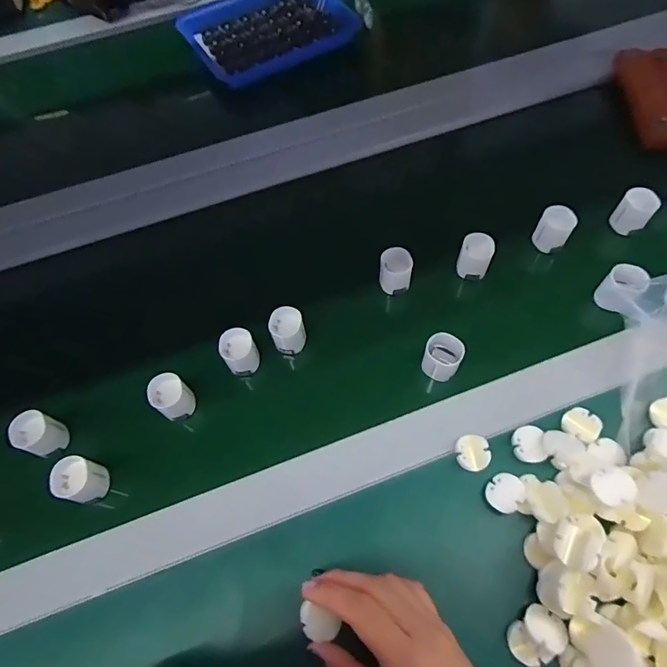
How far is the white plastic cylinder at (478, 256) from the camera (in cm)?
43.6
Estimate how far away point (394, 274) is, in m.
0.425
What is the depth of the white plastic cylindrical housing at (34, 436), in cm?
37.9
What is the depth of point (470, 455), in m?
0.350
